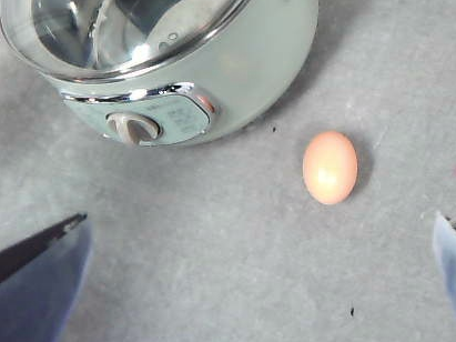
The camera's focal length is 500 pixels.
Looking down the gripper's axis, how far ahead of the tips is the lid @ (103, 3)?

About 37.8 centimetres

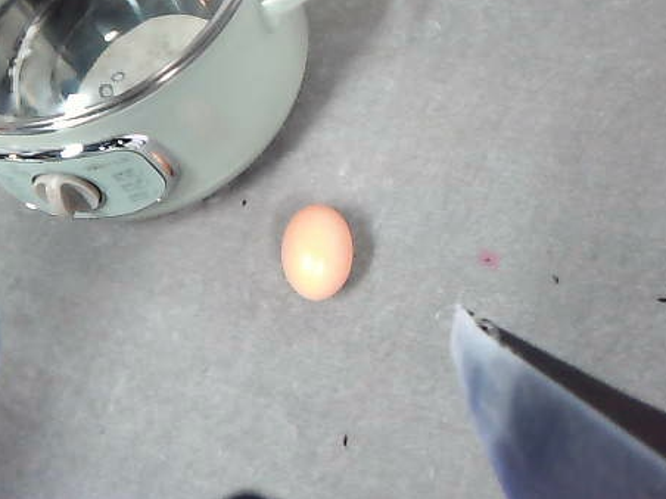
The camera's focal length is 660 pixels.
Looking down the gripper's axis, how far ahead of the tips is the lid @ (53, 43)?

About 39.9 centimetres

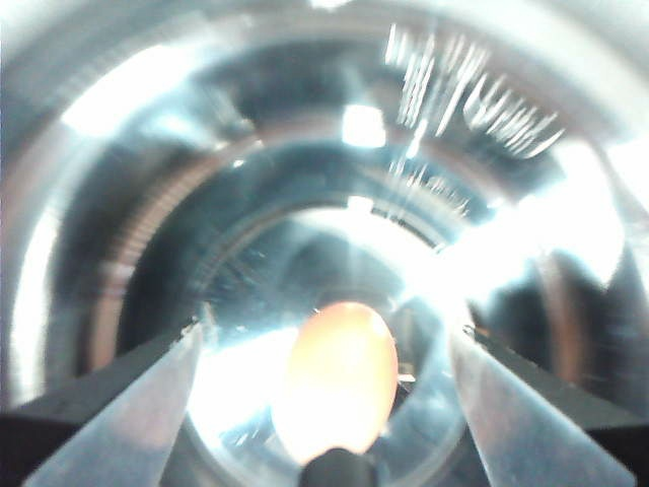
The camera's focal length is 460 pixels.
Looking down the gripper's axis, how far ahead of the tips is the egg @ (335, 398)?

About 4.0 centimetres

